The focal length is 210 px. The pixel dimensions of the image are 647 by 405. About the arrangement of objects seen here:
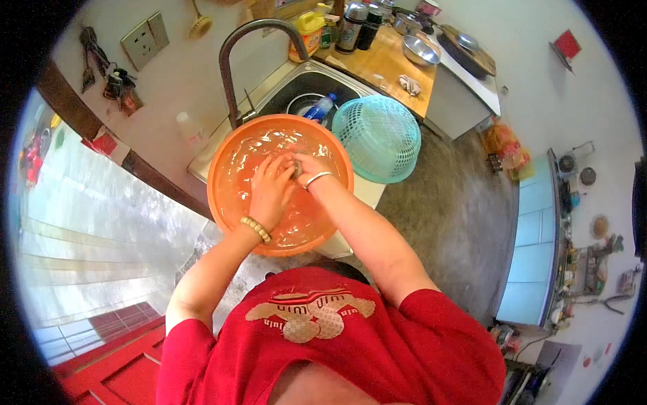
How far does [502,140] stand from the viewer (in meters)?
1.772

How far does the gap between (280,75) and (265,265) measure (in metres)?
1.029

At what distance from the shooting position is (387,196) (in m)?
1.522

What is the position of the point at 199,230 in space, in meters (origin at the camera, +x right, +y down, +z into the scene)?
(-0.783, 0.169, 1.142)

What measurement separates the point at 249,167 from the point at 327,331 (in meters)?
0.448

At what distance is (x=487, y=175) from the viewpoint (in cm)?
176.5

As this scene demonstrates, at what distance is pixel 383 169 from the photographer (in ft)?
2.160

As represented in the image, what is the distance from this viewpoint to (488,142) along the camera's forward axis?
181.0 cm

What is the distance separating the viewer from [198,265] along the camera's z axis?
11.80 inches

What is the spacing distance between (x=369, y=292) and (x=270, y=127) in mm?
481

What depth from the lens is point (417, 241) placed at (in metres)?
1.462

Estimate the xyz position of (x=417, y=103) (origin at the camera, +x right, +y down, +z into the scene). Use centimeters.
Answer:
(41.6, -45.0, 80.1)

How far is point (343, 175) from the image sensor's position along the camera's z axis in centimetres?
55.5

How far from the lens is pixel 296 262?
1.241 metres

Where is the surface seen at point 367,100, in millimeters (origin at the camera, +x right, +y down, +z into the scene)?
(143, -340, 629)
